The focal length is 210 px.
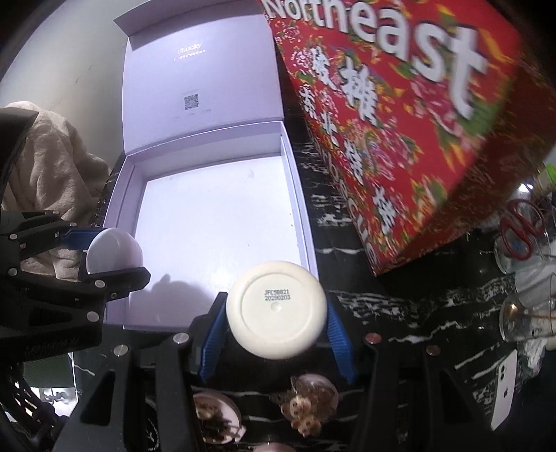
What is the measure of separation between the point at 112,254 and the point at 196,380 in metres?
0.112

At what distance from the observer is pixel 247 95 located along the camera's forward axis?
0.213m

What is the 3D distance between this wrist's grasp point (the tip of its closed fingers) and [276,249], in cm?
9.9

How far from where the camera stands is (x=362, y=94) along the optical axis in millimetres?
99

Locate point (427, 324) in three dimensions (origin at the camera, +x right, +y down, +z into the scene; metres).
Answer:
(0.173, 0.095, 0.184)

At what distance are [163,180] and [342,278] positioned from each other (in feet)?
0.890

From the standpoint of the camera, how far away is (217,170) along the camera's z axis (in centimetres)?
27.2

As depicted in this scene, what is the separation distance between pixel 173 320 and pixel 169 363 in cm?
16.1

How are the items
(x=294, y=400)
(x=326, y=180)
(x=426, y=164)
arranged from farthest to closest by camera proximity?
(x=326, y=180), (x=294, y=400), (x=426, y=164)

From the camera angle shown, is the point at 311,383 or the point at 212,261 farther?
the point at 212,261

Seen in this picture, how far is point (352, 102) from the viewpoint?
0.380 ft

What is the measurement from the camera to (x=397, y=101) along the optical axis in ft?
0.234

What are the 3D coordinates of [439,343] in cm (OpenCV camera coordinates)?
(19.0, 12.0, 17.3)

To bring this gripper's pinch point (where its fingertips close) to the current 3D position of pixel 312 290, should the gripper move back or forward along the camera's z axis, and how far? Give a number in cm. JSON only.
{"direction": "back", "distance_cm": 2.6}

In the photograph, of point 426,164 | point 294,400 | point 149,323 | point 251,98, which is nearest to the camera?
point 426,164

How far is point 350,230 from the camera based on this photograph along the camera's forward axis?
9.18 inches

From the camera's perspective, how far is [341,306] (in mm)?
100

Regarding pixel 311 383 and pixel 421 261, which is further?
pixel 421 261

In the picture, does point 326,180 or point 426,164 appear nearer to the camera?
point 426,164

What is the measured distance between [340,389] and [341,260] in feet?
0.448

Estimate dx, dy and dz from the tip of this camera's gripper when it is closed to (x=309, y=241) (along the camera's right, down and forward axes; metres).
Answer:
(0.026, -0.036, 0.041)

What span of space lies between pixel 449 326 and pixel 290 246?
22.2cm

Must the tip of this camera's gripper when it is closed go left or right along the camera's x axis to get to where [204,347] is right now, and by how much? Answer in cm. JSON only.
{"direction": "left", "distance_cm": 2.9}

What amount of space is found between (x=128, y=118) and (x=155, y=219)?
0.155 metres

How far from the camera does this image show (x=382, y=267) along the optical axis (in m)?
0.177

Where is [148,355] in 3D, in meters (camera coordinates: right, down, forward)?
(-0.051, 0.046, 0.066)

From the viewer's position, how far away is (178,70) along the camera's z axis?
190 mm
